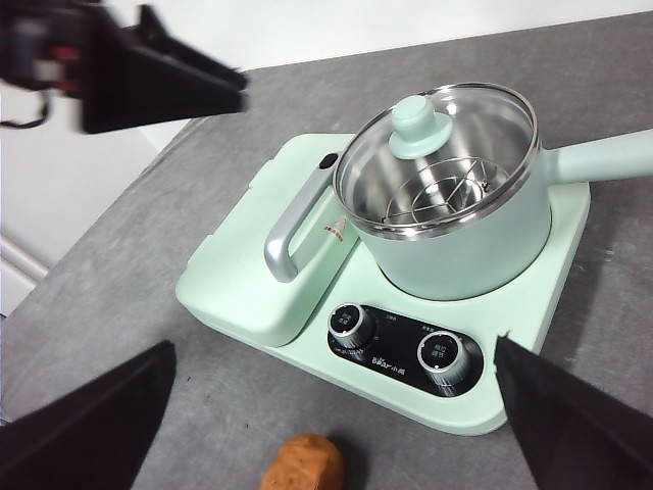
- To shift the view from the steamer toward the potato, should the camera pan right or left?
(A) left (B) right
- (A) left
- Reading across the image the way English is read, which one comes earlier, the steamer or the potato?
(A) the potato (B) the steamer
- (A) the potato
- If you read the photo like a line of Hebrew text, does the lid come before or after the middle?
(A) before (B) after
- (A) before
